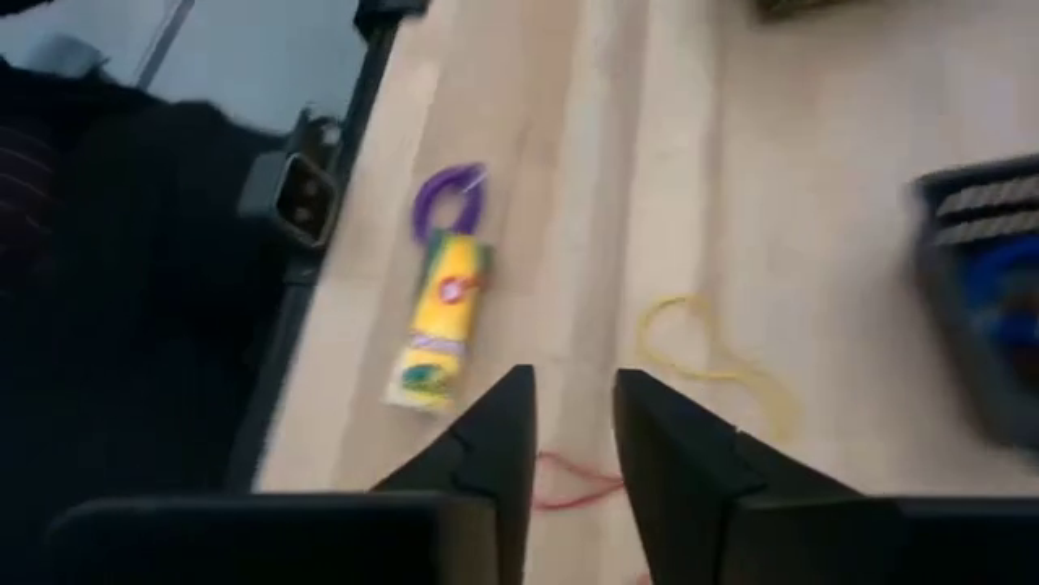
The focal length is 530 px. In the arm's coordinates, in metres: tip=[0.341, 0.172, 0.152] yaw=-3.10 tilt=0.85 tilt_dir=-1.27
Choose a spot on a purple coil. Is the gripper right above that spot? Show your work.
Purple coil: pixel (444, 187)
Going straight down, the gripper lands at: (637, 474)
Offset right in the image ≈ -0.097 m
Offset up in the image ≈ 0.165 m
Image right, in the arm's axes = (cos(yaw), sin(yaw)) = (cos(-3.10), sin(-3.10)) = (-0.999, -0.042)
Image up, in the arm's axes = (-sin(yaw), cos(yaw)) = (0.042, -0.999)
Move = offset right × image right + offset up × image up = -0.097 × (-0.999, -0.042) + 0.165 × (0.042, -0.999) = (0.104, -0.161) m
New position = tip + move = (0.341, 0.172) + (0.104, -0.161) = (0.445, 0.011) m
Distance to move = √(0.104² + (-0.161)²) = 0.192 m
Lined up (within 0.02 m)? 0.192 ≥ 0.02, so no
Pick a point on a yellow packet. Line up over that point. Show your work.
Yellow packet: pixel (439, 317)
Going straight down, the gripper lands at: (637, 474)
Offset right in the image ≈ -0.086 m
Offset up in the image ≈ 0.073 m
Image right, in the arm's axes = (cos(yaw), sin(yaw)) = (cos(-3.10), sin(-3.10)) = (-0.999, -0.042)
Image up, in the arm's axes = (-sin(yaw), cos(yaw)) = (0.042, -0.999)
Move = offset right × image right + offset up × image up = -0.086 × (-0.999, -0.042) + 0.073 × (0.042, -0.999) = (0.089, -0.069) m
New position = tip + move = (0.341, 0.172) + (0.089, -0.069) = (0.430, 0.103) m
Distance to move = √(0.089² + (-0.069)²) = 0.113 m
Lined up before the move (within 0.02 m)? 0.113 ≥ 0.02, so no
